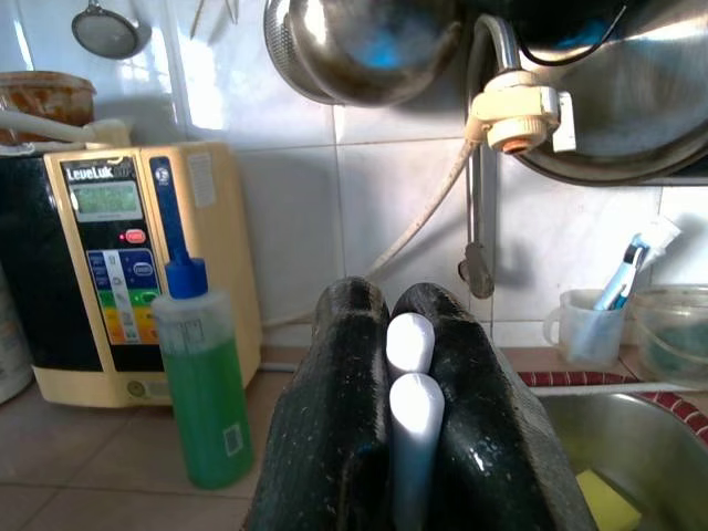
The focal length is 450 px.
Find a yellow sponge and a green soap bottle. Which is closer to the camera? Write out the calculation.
Yellow sponge: pixel (613, 513), depth ≈ 48.5 cm
Green soap bottle: pixel (193, 315), depth ≈ 34.7 cm
Comparison: 34.7 < 48.5
Answer: green soap bottle
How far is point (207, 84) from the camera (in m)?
0.543
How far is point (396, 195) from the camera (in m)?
0.555
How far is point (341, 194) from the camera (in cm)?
56.3
